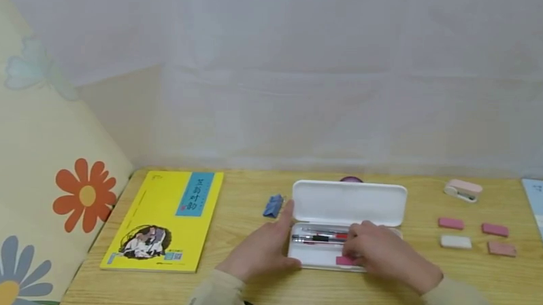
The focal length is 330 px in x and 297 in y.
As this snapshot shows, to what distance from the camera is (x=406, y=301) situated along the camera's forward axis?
1.625ft

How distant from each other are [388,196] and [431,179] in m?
0.167

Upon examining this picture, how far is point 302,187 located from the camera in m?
0.590

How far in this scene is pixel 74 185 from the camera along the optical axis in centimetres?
59.4

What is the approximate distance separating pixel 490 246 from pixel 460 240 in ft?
0.173

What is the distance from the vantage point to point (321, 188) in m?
0.585

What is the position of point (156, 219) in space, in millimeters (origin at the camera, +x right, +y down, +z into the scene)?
(-216, 140, 644)

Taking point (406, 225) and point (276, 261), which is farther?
point (406, 225)

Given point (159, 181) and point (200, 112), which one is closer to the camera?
point (200, 112)

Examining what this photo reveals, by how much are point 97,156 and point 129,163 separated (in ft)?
0.292

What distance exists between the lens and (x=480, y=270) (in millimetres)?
526

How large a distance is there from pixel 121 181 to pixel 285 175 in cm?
34.1

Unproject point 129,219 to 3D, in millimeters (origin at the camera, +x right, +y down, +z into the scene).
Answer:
(-266, 140, 651)

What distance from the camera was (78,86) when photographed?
557 millimetres

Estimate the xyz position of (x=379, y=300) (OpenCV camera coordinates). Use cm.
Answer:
(17.2, 26.2, 50.3)

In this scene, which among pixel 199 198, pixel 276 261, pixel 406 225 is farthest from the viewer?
pixel 199 198

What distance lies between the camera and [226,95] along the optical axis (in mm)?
614

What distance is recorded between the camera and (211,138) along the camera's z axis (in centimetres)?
68.3

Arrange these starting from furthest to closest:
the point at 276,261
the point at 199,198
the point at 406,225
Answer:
the point at 199,198 → the point at 406,225 → the point at 276,261

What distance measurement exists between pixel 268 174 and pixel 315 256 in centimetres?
23.0

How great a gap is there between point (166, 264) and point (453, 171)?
587 millimetres

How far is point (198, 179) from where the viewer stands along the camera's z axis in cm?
71.4
